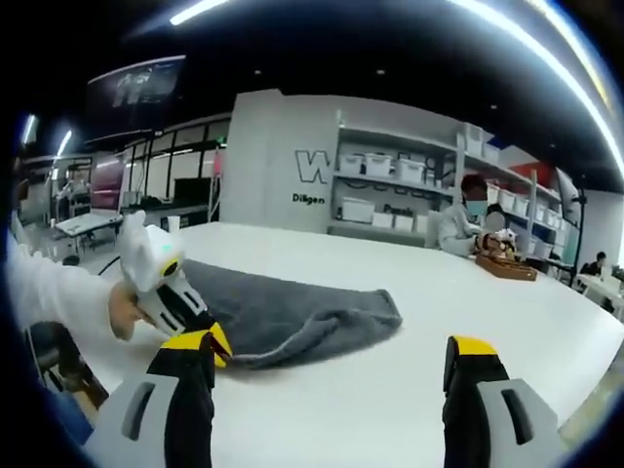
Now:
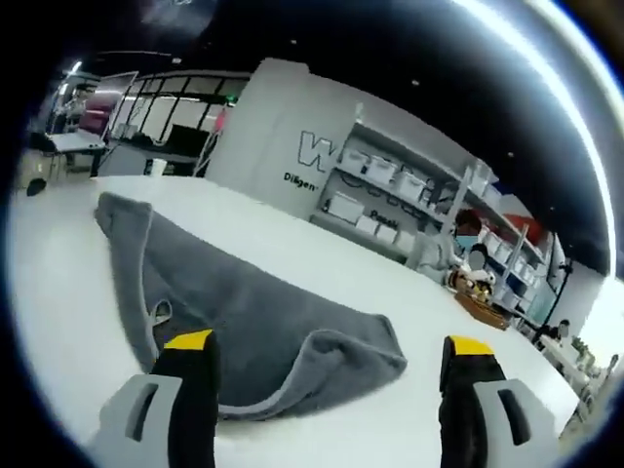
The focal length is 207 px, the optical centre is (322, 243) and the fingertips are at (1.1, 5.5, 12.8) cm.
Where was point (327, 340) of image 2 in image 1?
[325, 312]
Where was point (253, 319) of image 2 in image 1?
[264, 310]
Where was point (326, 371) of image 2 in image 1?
[321, 333]
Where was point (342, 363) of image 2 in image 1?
[337, 325]
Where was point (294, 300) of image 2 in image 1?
[299, 293]
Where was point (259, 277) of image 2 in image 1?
[271, 283]
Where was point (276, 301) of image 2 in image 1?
[283, 297]
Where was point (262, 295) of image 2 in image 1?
[272, 295]
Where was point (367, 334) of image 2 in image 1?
[365, 306]
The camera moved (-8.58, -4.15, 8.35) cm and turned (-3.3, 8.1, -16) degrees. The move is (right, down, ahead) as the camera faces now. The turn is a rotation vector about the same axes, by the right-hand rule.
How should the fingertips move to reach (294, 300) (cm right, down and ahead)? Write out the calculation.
Match in image 1: (299, 293)
Lens distortion: small
With the camera's turn undone = (299, 293) rotated by (3.3, -8.1, 16) degrees = (258, 269)
Parallax in x = 258 - 294 = -36 px
Pixels from centre = 258 - 322 = -64 px
Depth = (focal length * move right - pixels from centre * move ahead) / parallax = (207 * (-8.58) - (-64) * 8.35) / (-36) = (-1776.06 - (-534.4)) / (-36) = -1241.66 / (-36) = 34.5 cm
Right of the camera ≈ -4.8 cm
Down from the camera ≈ 9.9 cm
Offset = (right, down, depth) - fingertips = (-4.8, 9.9, 34.5) - (1.1, 5.5, 12.8) = (-5.9, 4.4, 21.7) cm
Between the fingers? no
